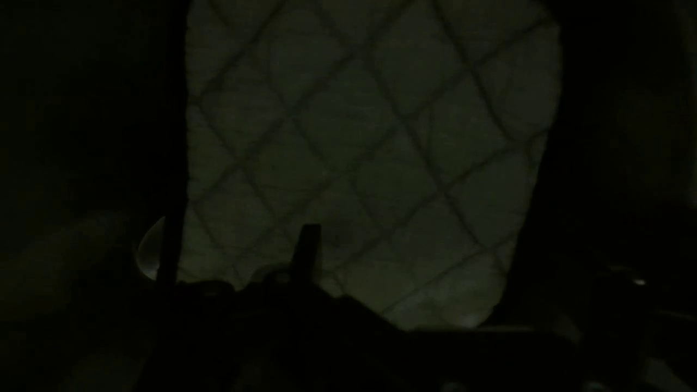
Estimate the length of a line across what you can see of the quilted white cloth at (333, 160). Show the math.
Real size ≈ 14.2 cm
Endpoints: (189, 156), (536, 166)
Apparent size = √((536 - 189)² + (166 - 156)²) = 347 px
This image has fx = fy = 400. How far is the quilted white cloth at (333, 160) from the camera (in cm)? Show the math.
Distance = focal length · real size / apparent size = 400 · 14.2 / 347 = 16.4 cm
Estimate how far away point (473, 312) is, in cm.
18.2
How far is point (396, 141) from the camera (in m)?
0.16
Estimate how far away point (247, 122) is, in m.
0.16
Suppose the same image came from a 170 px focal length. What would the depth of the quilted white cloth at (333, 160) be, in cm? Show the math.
Distance = focal length · real size / apparent size = 170 · 14.2 / 347 = 7.0 cm
